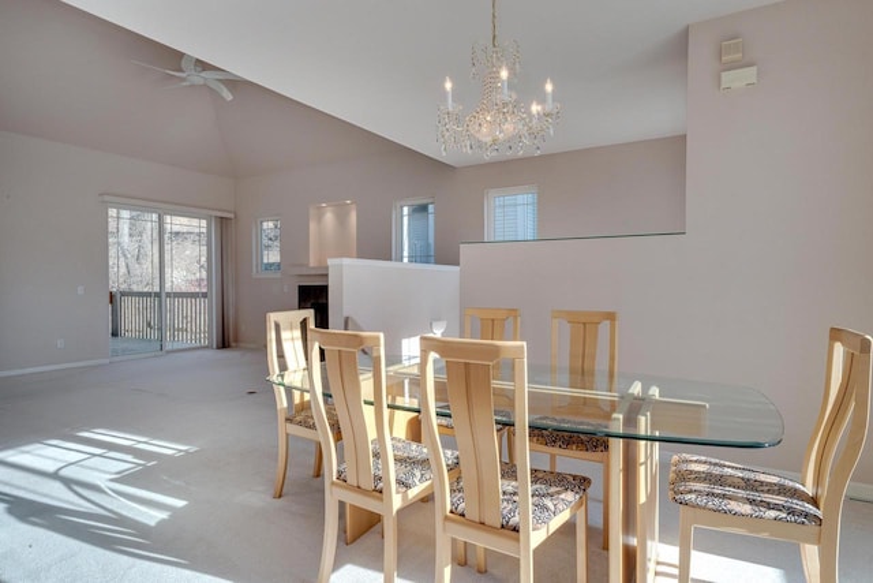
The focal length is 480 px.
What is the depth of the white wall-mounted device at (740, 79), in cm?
267.8
